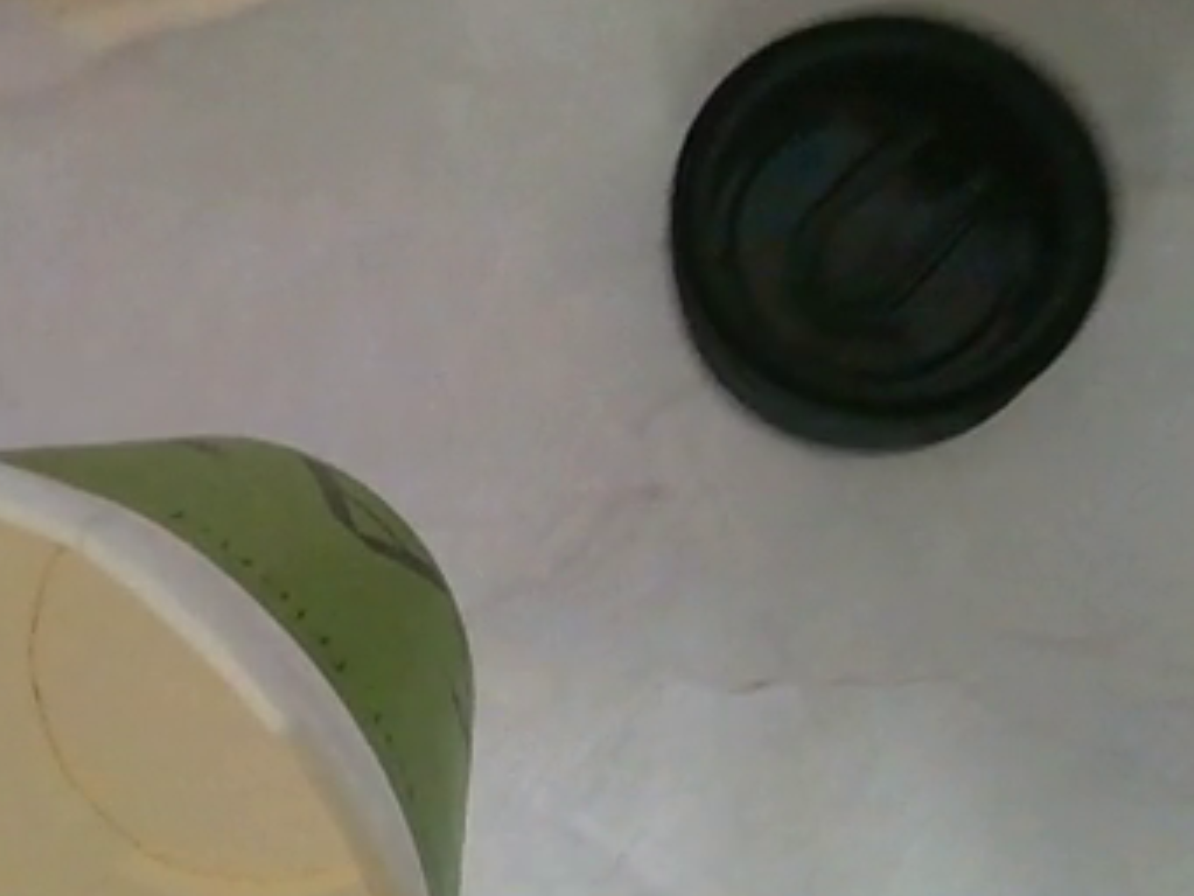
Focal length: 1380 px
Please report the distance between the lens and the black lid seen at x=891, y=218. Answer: 0.309 m
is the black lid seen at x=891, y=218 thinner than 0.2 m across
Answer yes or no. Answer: Yes
